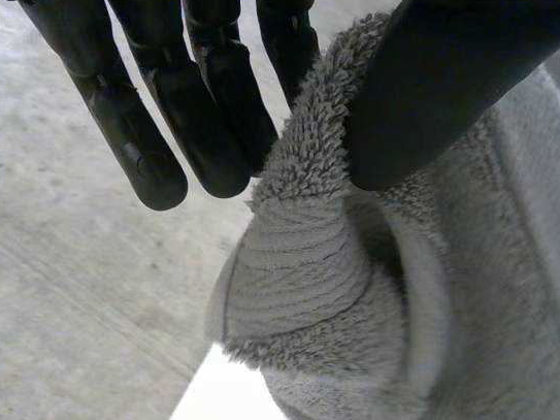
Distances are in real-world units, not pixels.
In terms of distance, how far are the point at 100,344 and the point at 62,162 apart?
290 millimetres

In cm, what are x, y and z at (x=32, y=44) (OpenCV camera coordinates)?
(-42.9, -28.6, 68.0)

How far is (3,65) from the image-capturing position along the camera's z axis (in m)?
0.642

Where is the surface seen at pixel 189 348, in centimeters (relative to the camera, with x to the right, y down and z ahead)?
(-14.2, 21.6, 63.3)

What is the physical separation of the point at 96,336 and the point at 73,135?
328 millimetres

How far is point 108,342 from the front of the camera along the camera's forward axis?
577mm

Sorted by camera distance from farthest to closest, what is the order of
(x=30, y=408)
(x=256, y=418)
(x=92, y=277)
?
(x=92, y=277), (x=30, y=408), (x=256, y=418)

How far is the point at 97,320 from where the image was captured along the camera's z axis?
0.579 meters

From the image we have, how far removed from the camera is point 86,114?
2.249 ft

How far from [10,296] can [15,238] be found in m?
0.082

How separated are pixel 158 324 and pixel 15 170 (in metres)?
0.316

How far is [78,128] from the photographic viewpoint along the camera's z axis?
67.0 centimetres

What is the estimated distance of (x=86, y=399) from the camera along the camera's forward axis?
53.7 centimetres

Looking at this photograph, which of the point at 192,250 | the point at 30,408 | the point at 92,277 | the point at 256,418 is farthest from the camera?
the point at 192,250

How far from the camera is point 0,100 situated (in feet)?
2.032

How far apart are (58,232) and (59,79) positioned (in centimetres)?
27.8

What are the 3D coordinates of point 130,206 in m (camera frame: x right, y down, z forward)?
(-0.249, -0.005, 0.667)

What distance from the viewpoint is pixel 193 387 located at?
0.588m

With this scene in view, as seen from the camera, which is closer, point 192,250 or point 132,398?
point 132,398

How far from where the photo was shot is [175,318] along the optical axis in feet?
2.097

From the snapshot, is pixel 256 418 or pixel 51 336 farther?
pixel 51 336

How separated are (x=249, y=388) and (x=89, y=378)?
263 mm
